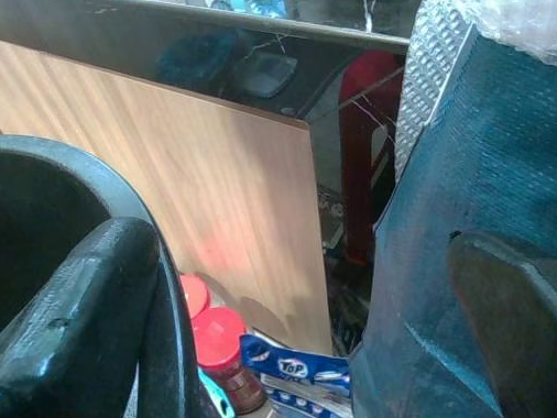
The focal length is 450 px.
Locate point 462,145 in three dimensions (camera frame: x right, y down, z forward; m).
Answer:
(0.084, -0.029, 0.206)

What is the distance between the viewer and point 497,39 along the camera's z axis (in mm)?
152

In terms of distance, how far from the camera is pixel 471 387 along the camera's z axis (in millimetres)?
284

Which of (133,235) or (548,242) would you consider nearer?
(133,235)

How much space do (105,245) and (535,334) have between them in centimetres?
7.2

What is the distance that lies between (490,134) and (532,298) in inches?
5.11

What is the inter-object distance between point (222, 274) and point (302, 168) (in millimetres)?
393

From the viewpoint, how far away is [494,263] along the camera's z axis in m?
0.08

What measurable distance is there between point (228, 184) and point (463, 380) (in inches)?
15.69

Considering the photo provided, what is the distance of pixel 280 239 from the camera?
2.069ft

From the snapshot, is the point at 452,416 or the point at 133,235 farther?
the point at 452,416

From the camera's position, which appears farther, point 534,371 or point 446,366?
point 446,366

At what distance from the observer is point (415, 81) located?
0.22 meters

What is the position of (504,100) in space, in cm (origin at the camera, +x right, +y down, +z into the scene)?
(8.4, -4.1, 16.8)

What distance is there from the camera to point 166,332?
8.5cm

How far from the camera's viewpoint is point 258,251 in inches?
27.22

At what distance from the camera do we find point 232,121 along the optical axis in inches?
19.90
